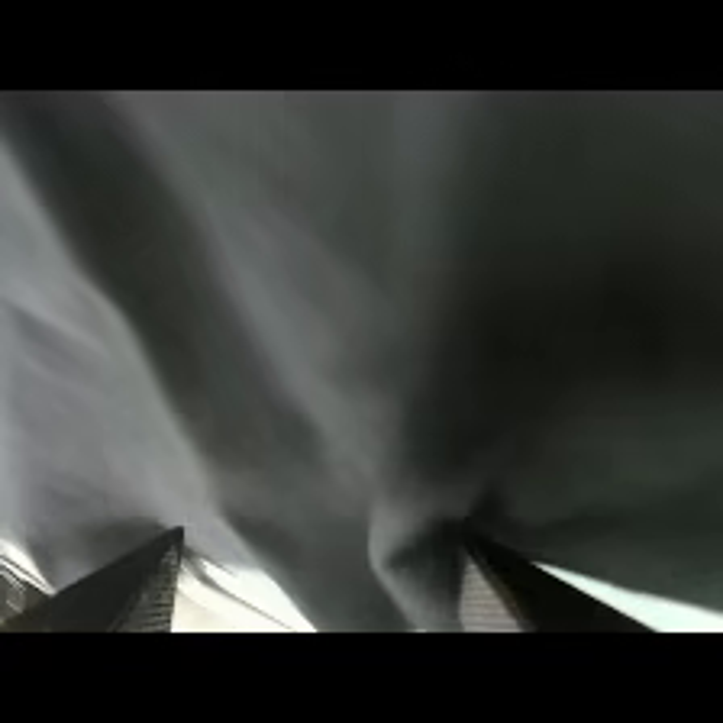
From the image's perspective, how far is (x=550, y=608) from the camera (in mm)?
143

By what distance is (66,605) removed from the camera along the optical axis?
0.461 ft

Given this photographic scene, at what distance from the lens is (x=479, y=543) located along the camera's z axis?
0.18 meters

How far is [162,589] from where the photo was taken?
0.17 meters

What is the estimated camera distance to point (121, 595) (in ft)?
0.49

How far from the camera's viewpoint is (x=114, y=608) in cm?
14.3

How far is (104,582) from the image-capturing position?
15.3 centimetres

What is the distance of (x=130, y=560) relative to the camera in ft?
0.54

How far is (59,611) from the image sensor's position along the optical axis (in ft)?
0.45
